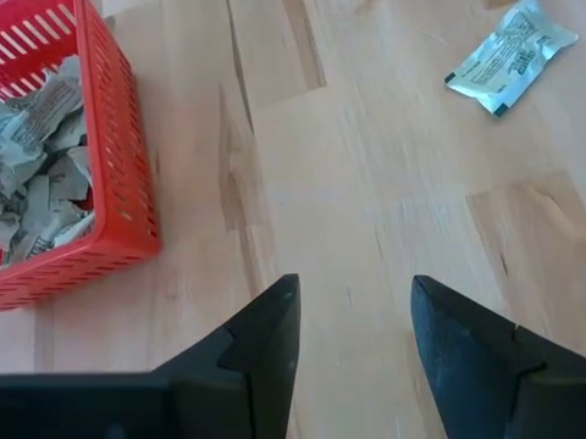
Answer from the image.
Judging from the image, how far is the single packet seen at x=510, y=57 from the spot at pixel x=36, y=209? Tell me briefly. 233 millimeters or so.
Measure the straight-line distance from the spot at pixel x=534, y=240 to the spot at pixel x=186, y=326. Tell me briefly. 155 millimeters
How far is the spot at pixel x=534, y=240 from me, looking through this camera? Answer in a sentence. The spot at pixel x=534, y=240 sits about 152 millimeters away.
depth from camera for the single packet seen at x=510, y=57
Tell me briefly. Estimated at 173 millimeters.
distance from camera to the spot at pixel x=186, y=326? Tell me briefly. Roughly 184 millimeters from the viewpoint.
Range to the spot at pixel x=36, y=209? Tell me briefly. Maybe 196 millimeters.
